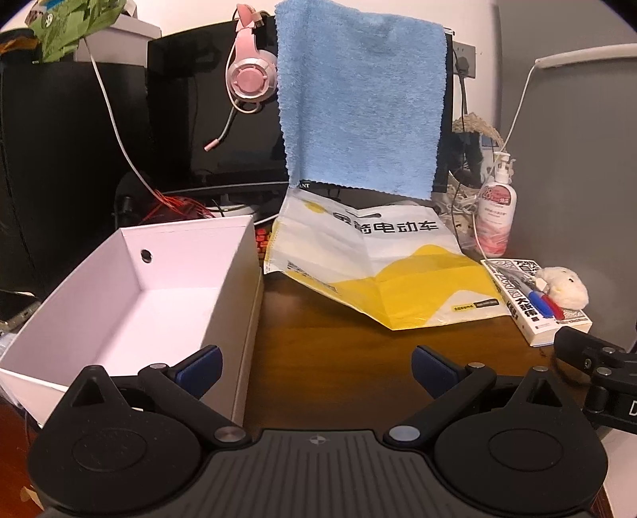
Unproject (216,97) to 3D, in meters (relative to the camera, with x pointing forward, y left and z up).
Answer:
(0.439, 0.185, 0.327)

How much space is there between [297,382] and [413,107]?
0.497 metres

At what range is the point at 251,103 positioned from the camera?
1.446ft

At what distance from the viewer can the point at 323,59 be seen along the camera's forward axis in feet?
1.328

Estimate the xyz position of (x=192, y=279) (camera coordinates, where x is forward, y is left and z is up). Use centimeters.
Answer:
(40.8, 18.5, -0.1)

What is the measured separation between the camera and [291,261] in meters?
0.309

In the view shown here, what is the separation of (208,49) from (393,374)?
0.594 metres

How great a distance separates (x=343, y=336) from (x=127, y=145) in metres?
0.488

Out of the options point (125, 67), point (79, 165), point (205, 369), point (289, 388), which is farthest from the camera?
point (125, 67)

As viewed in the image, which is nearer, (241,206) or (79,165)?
(79,165)

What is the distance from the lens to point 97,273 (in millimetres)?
300

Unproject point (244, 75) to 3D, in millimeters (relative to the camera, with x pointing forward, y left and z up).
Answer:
(382, 119, 326)

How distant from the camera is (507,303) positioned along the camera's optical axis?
357mm

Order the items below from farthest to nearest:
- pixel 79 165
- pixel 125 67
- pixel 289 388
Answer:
pixel 125 67 > pixel 79 165 > pixel 289 388

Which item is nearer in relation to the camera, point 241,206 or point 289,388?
point 289,388

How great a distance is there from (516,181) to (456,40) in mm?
363

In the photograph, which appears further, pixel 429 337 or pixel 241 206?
pixel 241 206

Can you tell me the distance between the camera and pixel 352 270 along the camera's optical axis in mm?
372

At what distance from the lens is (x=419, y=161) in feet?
1.693

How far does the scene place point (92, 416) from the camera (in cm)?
5.3

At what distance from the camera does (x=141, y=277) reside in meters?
0.402

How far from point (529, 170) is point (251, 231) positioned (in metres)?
0.517

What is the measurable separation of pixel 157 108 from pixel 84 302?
400 millimetres
